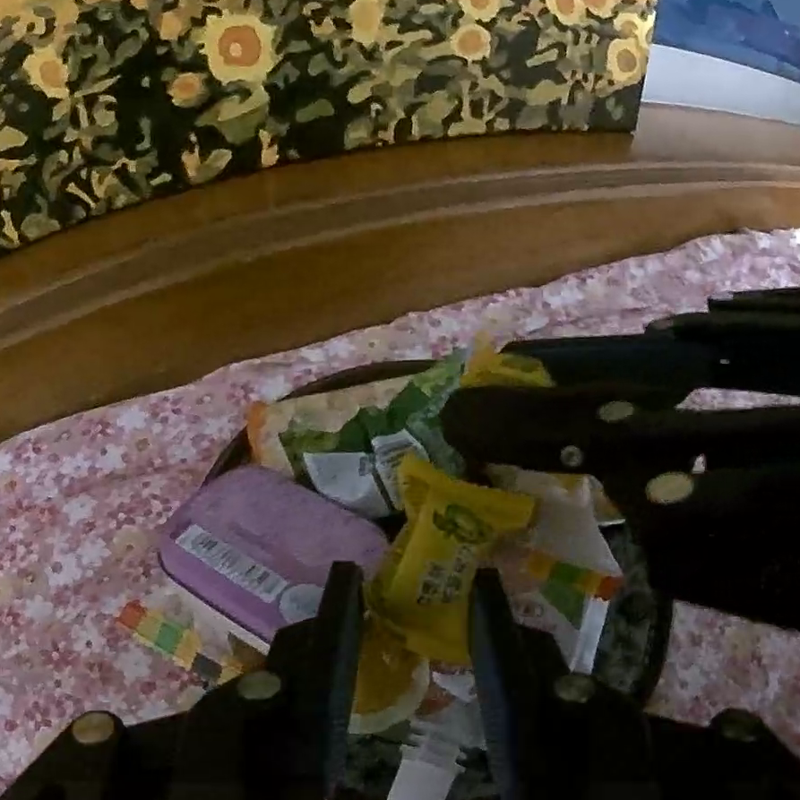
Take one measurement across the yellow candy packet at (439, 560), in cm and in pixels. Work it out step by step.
Physical span ~ 3.9 cm
Opposite edges: (408, 648), (468, 483)
Span in the image = sqrt((468 - 408)**2 + (648 - 483)**2) = 176 px
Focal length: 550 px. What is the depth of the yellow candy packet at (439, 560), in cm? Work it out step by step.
Distance from the camera = focal length * physical span / span in the image = 550 * 3.9 / 176 = 12.2 cm
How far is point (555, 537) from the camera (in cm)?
14.9
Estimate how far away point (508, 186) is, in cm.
22.2
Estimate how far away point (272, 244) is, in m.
0.191
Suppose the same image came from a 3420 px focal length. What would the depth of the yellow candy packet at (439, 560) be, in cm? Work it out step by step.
Distance from the camera = focal length * physical span / span in the image = 3420 * 3.9 / 176 = 75.8 cm
